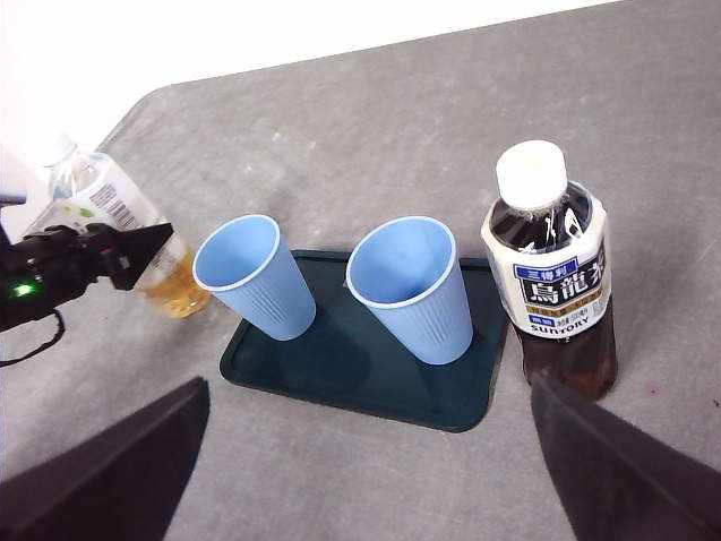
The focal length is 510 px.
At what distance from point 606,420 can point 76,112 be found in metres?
1.305

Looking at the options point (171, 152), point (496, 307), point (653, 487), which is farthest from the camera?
point (171, 152)

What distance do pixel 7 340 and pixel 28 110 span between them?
75.4cm

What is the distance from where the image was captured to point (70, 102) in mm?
1122

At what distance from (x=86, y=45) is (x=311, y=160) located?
2.011 feet

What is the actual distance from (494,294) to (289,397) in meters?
0.202

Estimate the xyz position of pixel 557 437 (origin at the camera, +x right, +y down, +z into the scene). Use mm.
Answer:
(41, 35, 106)

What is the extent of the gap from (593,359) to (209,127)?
0.704 m

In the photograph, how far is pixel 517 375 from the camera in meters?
0.392

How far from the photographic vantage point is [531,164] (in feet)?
0.762

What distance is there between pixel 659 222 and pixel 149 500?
1.460 feet

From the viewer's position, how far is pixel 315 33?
0.813 m

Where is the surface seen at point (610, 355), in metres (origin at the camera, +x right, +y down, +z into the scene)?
(0.164, 0.056, 0.332)

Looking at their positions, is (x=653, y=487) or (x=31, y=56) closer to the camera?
(x=653, y=487)

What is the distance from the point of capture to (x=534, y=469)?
347mm

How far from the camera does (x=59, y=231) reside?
1.385ft

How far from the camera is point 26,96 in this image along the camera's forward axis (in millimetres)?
1145

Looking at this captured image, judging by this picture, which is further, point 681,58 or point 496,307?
point 681,58

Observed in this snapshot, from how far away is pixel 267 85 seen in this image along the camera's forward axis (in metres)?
0.848

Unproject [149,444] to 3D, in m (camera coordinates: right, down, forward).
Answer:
(-0.039, 0.032, 0.096)

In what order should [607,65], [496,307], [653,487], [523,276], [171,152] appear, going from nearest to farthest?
[653,487]
[523,276]
[496,307]
[607,65]
[171,152]

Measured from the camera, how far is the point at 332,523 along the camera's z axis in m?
0.376

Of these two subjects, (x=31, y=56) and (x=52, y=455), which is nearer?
(x=52, y=455)
